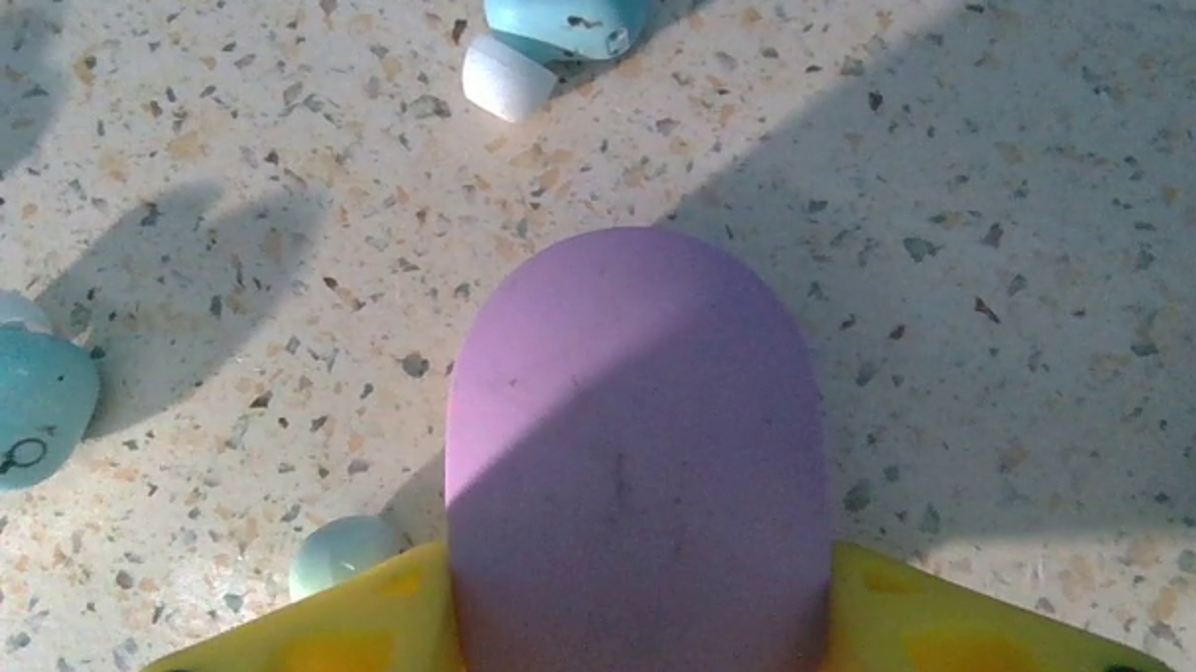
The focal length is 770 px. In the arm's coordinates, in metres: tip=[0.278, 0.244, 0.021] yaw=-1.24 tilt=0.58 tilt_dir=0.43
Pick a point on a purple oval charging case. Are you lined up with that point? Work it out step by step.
Purple oval charging case: at (635, 475)
Going straight down, the gripper lands at: (644, 590)
Gap right in the image ~ 0.001 m
Gap up in the image ~ 0.015 m
Image right, in the arm's axes = (cos(yaw), sin(yaw)) = (cos(-1.24), sin(-1.24)) = (0.325, -0.946)
Image up, in the arm's axes = (-sin(yaw), cos(yaw)) = (0.946, 0.325)
Move = gap right * image right + gap up * image up = 0.001 * (0.325, -0.946) + 0.015 * (0.946, 0.325) = (0.015, 0.004) m
Target = tip + move = (0.278, 0.244) + (0.015, 0.004) = (0.293, 0.248) m
Distance to move = sqrt(0.015**2 + 0.004**2) = 0.016 m
Lined up (within 0.02 m)? 0.016 < 0.02, so yes
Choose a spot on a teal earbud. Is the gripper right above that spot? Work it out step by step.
Teal earbud: at (562, 4)
Going straight down, the gripper lands at: (644, 590)
Gap right in the image ~ -0.009 m
Gap up in the image ~ 0.073 m
Image right, in the arm's axes = (cos(yaw), sin(yaw)) = (cos(-1.24), sin(-1.24)) = (0.325, -0.946)
Image up, in the arm's axes = (-sin(yaw), cos(yaw)) = (0.946, 0.325)
Move = gap right * image right + gap up * image up = -0.009 * (0.325, -0.946) + 0.073 * (0.946, 0.325) = (0.066, 0.032) m
Target = tip + move = (0.278, 0.244) + (0.066, 0.032) = (0.344, 0.276) m
Distance to move = sqrt(0.066**2 + 0.032**2) = 0.073 m
Lined up (within 0.02 m)? 0.073 >= 0.02, so no
